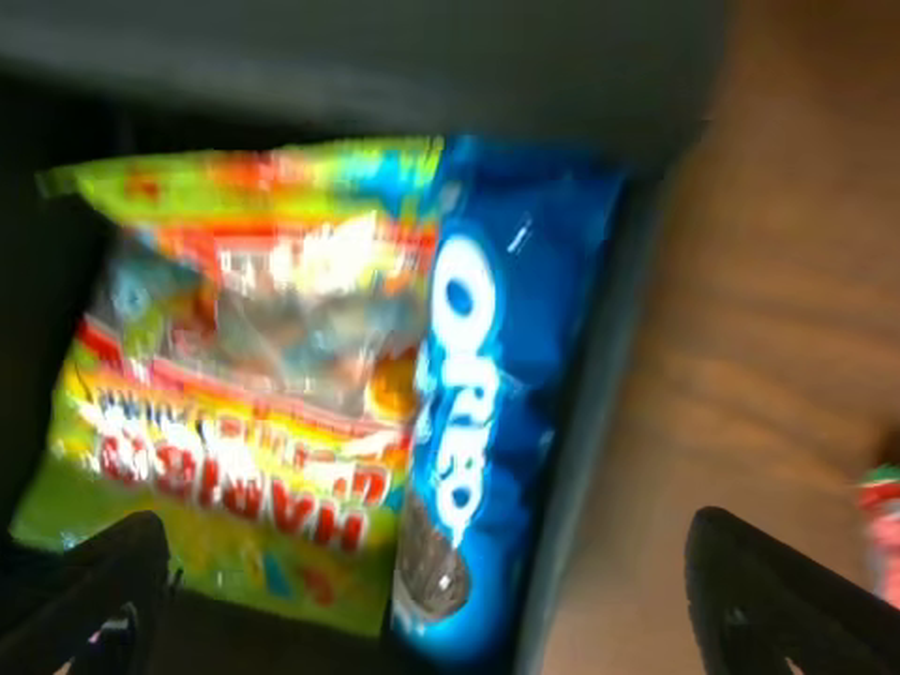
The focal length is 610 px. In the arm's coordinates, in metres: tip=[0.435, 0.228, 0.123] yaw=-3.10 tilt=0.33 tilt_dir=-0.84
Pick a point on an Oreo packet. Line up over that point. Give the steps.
Oreo packet: at (529, 197)
Where the gripper would land: (482, 406)
Gap right in the image ≈ 0.011 m
Gap up in the image ≈ 0.059 m
Image right, in the arm's axes = (cos(yaw), sin(yaw)) = (cos(-3.10), sin(-3.10)) = (-0.999, -0.042)
Image up, in the arm's axes = (-sin(yaw), cos(yaw)) = (0.042, -0.999)
Move = gap right · image right + gap up · image up = 0.011 · (-0.999, -0.042) + 0.059 · (0.042, -0.999) = (-0.009, -0.059) m
New position = tip + move = (0.435, 0.228) + (-0.009, -0.059) = (0.426, 0.169) m
Length of the move = √((-0.009)² + (-0.059)²) = 0.060 m
Lined up before moving (within 0.02 m)? 0.060 ≥ 0.02, so no
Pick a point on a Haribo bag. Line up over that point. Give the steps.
Haribo bag: at (233, 400)
Where the gripper would land: (482, 406)
Gap right in the image ≈ -0.092 m
Gap up in the image ≈ -0.010 m
Image right, in the arm's axes = (cos(yaw), sin(yaw)) = (cos(-3.10), sin(-3.10)) = (-0.999, -0.042)
Image up, in the arm's axes = (-sin(yaw), cos(yaw)) = (0.042, -0.999)
Move = gap right · image right + gap up · image up = -0.092 · (-0.999, -0.042) + (-0.010) · (0.042, -0.999) = (0.091, 0.014) m
New position = tip + move = (0.435, 0.228) + (0.091, 0.014) = (0.526, 0.242) m
Length of the move = √(0.091² + 0.014²) = 0.092 m
Lined up before moving (within 0.02 m)? 0.092 ≥ 0.02, so no
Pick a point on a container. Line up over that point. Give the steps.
Container: at (570, 75)
Where the gripper would land: (482, 406)
Gap right in the image ≈ 0.020 m
Gap up in the image ≈ 0.082 m
Image right, in the arm's axes = (cos(yaw), sin(yaw)) = (cos(-3.10), sin(-3.10)) = (-0.999, -0.042)
Image up, in the arm's axes = (-sin(yaw), cos(yaw)) = (0.042, -0.999)
Move = gap right · image right + gap up · image up = 0.020 · (-0.999, -0.042) + 0.082 · (0.042, -0.999) = (-0.017, -0.083) m
New position = tip + move = (0.435, 0.228) + (-0.017, -0.083) = (0.418, 0.145) m
Length of the move = √((-0.017)² + (-0.083)²) = 0.085 m
Lined up before moving (within 0.02 m)? 0.085 ≥ 0.02, so no
